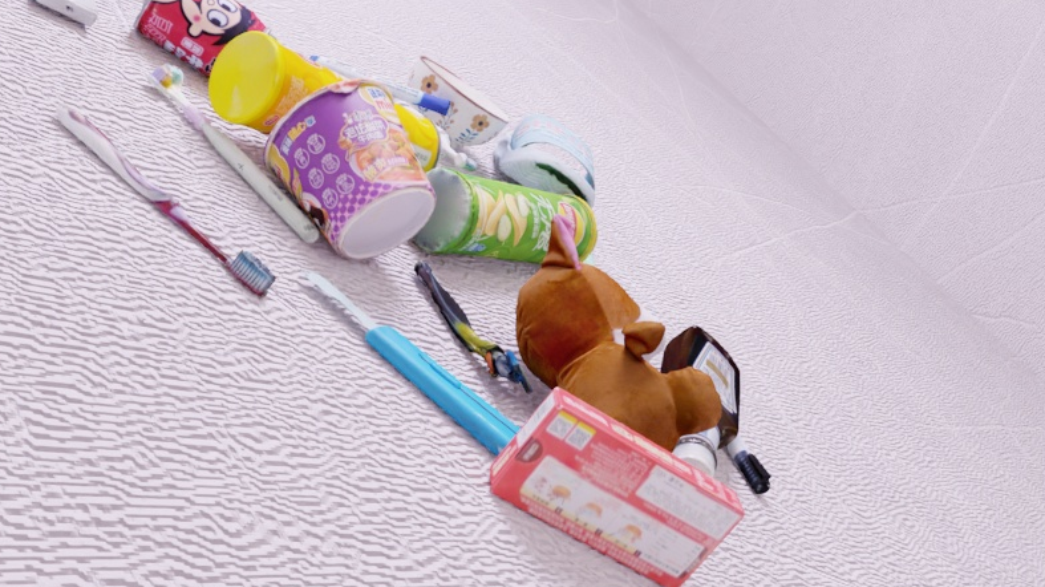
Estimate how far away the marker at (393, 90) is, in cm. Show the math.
Edges: (306, 58), (450, 109)
Physical span across the line of sight ≈ 14.9 cm
Span in the image = √((450 − 306)² + (109 − 58)²) = 153 px
Focal length ≈ 1220 px
Depth = focal length × physical span / span in the image = 1220 × 14.9 / 153 = 118.8 cm
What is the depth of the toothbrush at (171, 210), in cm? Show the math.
Edges: (59, 113), (270, 289)
Physical span across the line of sight ≈ 17.6 cm
Span in the image = √((270 − 59)² + (289 − 113)²) = 275 px
Depth = focal length × physical span / span in the image = 1220 × 17.6 / 275 = 78.1 cm
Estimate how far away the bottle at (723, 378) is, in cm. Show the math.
Edges: (692, 326), (714, 453)
Physical span across the line of sight ≈ 10.7 cm
Span in the image = √((714 − 692)² + (453 − 326)²) = 129 px
Depth = focal length × physical span / span in the image = 1220 × 10.7 / 129 = 101.2 cm
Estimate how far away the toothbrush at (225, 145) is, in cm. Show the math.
Edges: (158, 68), (317, 241)
Physical span across the line of sight ≈ 17.4 cm
Span in the image = √((317 − 158)² + (241 − 68)²) = 235 px
Depth = focal length × physical span / span in the image = 1220 × 17.4 / 235 = 90.3 cm
